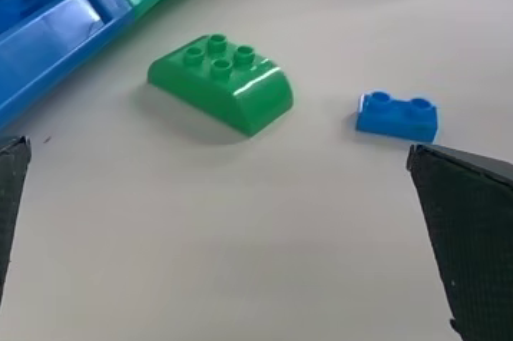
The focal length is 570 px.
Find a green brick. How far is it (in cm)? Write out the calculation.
Position in the image: (227, 79)
Opposite edges: (174, 51), (285, 111)
Apparent span = sqrt((285 - 174)^2 + (111 - 51)^2) = 126 px
Real span ≈ 5.7 cm
Distance from the camera = focal length * real span / apparent span = 570 * 5.7 / 126 = 25.8 cm
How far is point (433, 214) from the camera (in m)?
0.094
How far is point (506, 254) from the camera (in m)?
0.073
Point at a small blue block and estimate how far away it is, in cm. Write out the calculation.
Position in the image: (411, 121)
Opposite edges: (360, 109), (437, 122)
Apparent span = sqrt((437 - 360)^2 + (122 - 109)^2) = 78 px
Real span ≈ 3.1 cm
Distance from the camera = focal length * real span / apparent span = 570 * 3.1 / 78 = 22.7 cm
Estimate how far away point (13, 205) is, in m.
0.094
